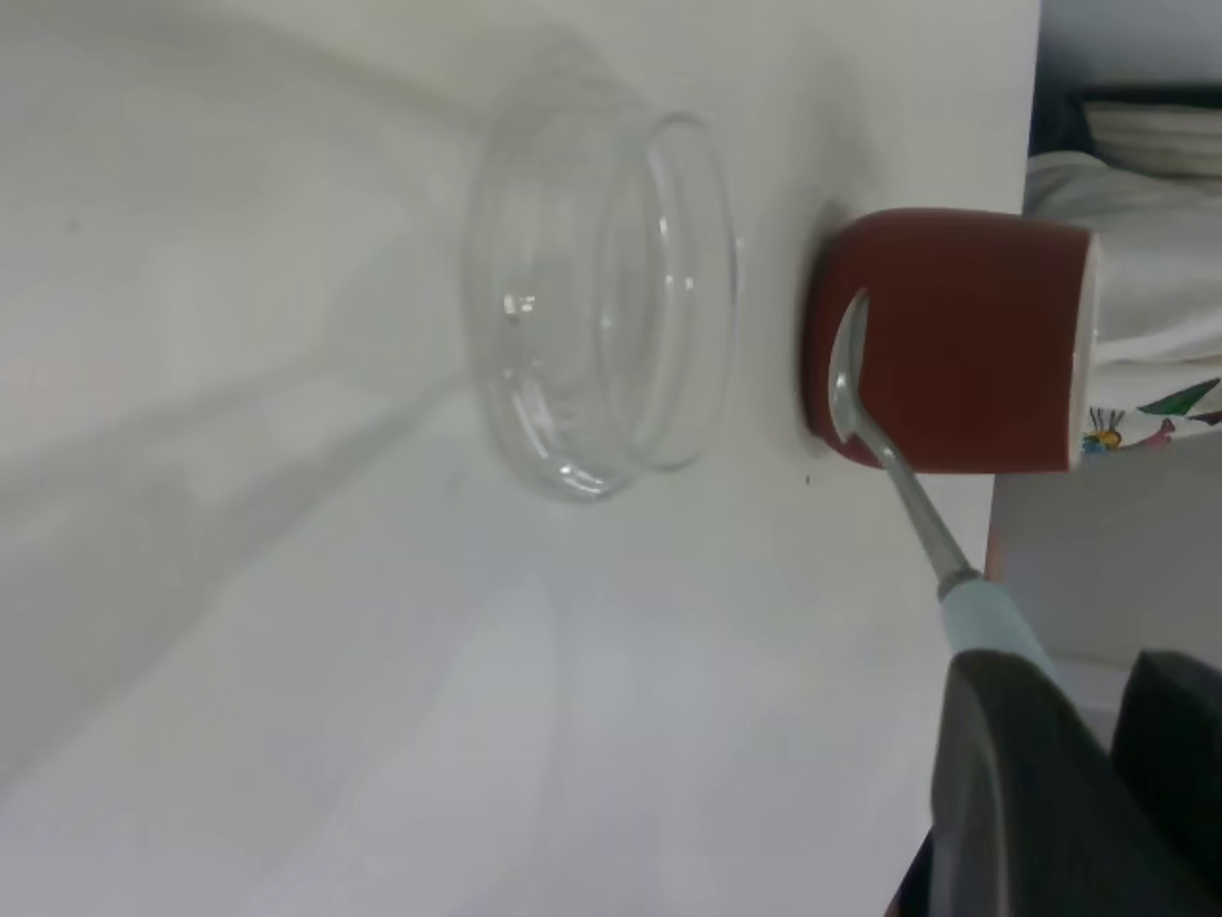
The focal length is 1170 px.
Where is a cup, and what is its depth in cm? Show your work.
Position in the image: (982, 297)
Endpoints: (804, 330), (1090, 353)
Size in pixels = √((1090 − 804)² + (353 − 330)²) = 287 px
Real size ≈ 9.2 cm
Distance from the camera = focal length × real size ÷ size in pixels = 1170 × 9.2 ÷ 287 = 37.5 cm
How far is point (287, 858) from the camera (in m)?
0.19
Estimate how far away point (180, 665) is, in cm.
16.1
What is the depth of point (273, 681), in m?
0.18
